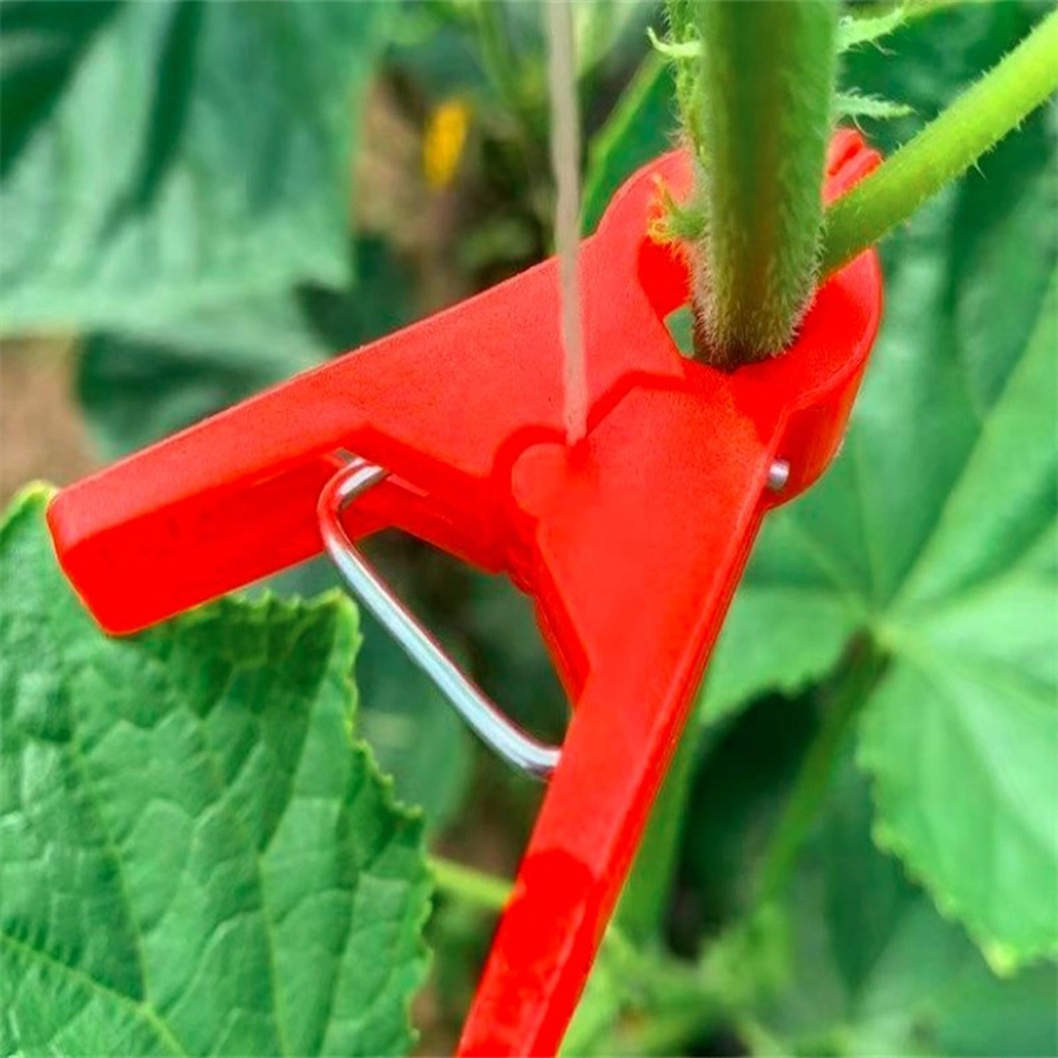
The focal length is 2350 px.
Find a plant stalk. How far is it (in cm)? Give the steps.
Pixel: (820, 765)
Edge pixels: (759, 905), (870, 643)
Size in the image = √((870 − 759)² + (905 − 643)²) = 285 px
Actual size ≈ 3.4 cm
Depth = focal length × actual size ÷ size in the image = 2350 × 3.4 ÷ 285 = 28.0 cm
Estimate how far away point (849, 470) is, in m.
0.283
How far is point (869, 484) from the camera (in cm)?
28.2
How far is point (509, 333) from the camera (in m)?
0.208
